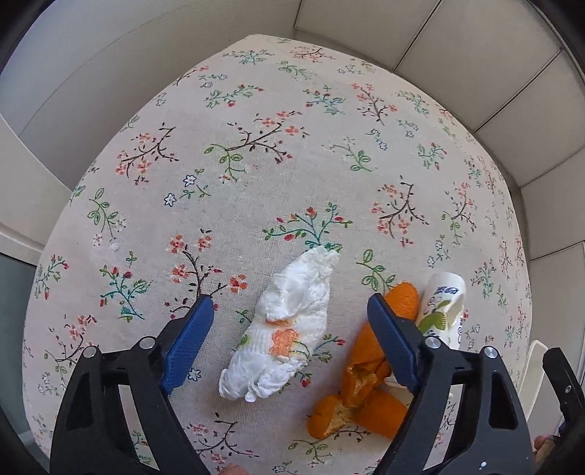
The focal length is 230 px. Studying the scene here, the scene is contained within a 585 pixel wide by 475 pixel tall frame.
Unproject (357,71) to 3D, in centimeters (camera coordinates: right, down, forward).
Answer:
(7.6, -19.4, 20.0)

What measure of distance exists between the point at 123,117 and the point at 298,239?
34.9cm

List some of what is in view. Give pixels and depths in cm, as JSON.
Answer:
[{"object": "crumpled tissue", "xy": [283, 329], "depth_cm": 10.1}, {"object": "orange peels", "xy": [365, 383], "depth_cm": 10.5}, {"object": "tablecloth", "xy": [292, 164], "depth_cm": 15.4}, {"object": "squashed paper cup", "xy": [444, 311], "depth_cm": 9.8}]

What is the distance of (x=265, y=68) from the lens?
18.3 centimetres

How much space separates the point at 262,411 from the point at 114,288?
119 mm

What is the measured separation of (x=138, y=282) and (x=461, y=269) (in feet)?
0.843

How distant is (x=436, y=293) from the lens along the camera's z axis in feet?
0.368

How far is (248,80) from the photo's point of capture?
0.573 ft

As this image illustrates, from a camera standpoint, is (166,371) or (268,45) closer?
(166,371)

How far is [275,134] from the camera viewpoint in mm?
158

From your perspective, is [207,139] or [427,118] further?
[427,118]

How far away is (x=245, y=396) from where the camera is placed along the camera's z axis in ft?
0.276

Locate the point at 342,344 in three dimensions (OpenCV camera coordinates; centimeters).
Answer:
(3.2, 6.7, 13.1)

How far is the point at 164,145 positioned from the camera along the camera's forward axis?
141 millimetres

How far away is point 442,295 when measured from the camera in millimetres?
108

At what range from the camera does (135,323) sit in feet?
0.344

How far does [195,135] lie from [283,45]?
18.5cm

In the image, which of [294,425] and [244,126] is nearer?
[294,425]
